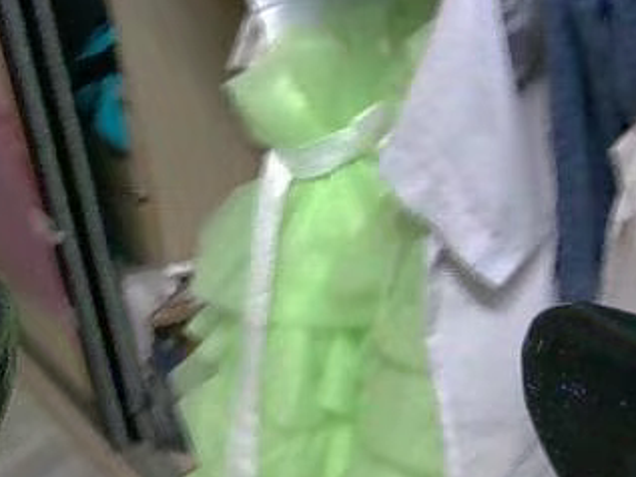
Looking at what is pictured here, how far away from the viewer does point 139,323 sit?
102.2cm

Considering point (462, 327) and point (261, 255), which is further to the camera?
point (261, 255)

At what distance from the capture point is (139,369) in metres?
1.050

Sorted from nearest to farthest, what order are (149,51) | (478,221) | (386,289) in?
1. (478,221)
2. (386,289)
3. (149,51)

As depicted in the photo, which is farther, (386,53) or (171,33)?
(171,33)

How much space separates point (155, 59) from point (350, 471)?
0.541m

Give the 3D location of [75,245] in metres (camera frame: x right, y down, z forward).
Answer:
(-0.295, 0.009, 0.972)

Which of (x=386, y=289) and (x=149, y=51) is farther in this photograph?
(x=149, y=51)

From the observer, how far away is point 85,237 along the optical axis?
38.51 inches

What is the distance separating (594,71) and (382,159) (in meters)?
0.136

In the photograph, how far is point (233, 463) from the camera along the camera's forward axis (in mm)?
772

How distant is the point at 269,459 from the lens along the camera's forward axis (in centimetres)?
75.6

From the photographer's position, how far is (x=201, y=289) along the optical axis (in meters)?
0.769

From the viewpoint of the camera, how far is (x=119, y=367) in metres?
1.059

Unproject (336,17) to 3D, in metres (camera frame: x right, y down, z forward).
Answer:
(0.013, -0.180, 0.684)

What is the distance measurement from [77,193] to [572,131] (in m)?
0.617

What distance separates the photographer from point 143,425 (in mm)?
1088

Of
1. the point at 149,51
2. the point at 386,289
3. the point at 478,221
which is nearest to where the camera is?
the point at 478,221

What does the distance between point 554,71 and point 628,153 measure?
7.4 centimetres

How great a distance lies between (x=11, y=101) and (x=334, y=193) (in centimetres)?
42.7

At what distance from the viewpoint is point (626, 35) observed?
482 mm

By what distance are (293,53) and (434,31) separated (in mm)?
196

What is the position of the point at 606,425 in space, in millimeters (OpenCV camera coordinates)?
(29, 19, 87)
